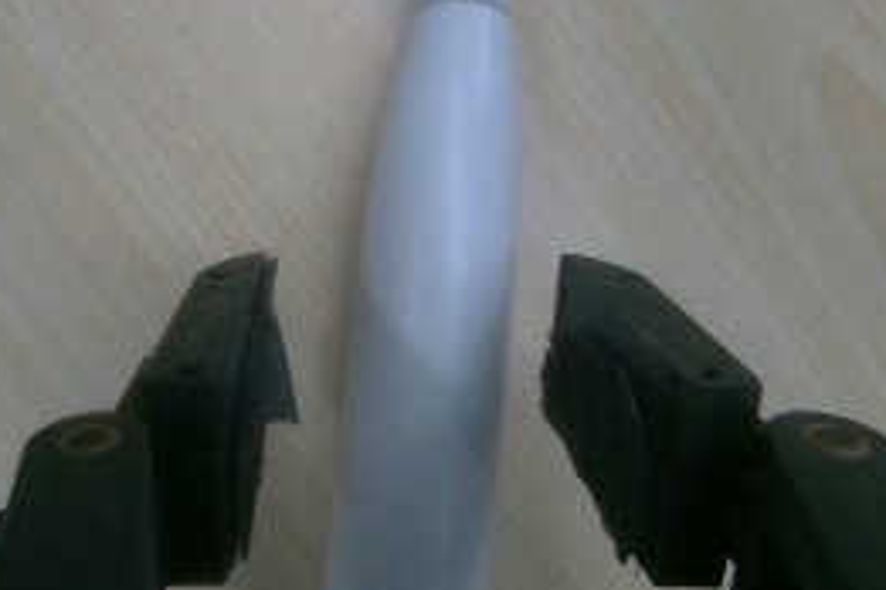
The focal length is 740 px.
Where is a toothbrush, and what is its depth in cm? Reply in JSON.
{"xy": [409, 557], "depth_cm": 10.7}
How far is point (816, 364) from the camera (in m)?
0.137
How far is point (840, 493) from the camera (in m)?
0.059
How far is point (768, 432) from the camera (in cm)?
6.7
